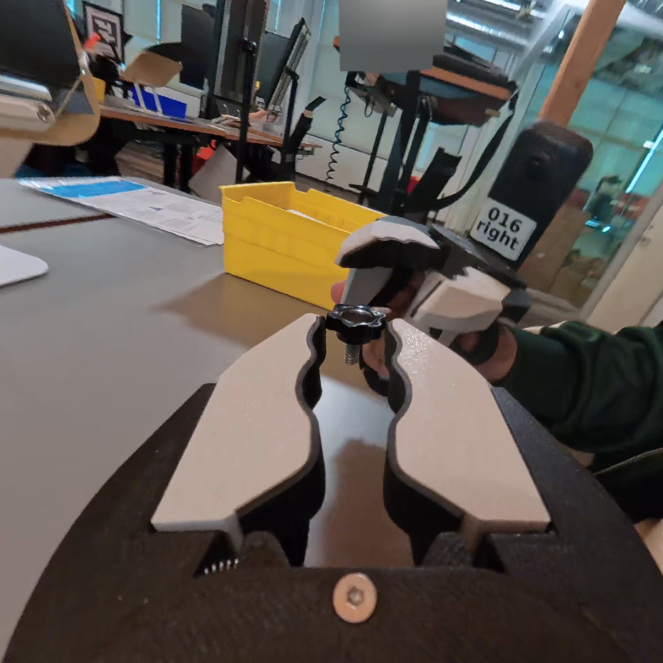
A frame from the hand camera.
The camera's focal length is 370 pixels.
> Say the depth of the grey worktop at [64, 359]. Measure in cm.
27.7 centimeters.
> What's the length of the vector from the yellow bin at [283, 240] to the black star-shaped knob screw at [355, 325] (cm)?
32.5 centimeters.
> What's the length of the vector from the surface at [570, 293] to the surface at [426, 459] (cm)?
496.4 centimeters.
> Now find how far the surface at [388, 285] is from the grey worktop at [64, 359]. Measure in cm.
23.4 centimeters.
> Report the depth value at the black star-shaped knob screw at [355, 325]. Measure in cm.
13.3 centimeters.
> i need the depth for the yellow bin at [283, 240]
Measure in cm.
43.5 centimeters.
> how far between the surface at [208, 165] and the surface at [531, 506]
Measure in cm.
364.9 centimeters.
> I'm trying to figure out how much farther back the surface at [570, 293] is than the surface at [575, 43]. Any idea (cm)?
191.8 centimeters.
